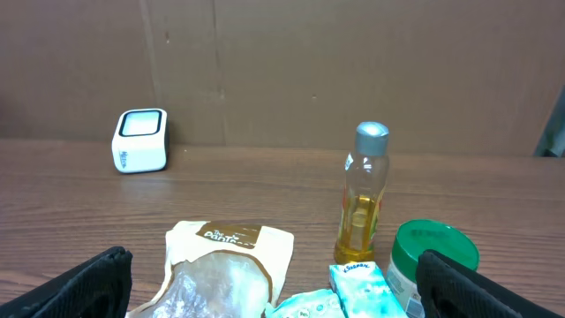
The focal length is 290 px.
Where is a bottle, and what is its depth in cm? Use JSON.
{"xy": [367, 159], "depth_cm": 27.6}
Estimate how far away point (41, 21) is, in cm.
57.7
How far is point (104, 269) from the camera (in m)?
0.077
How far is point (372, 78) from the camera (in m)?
0.558
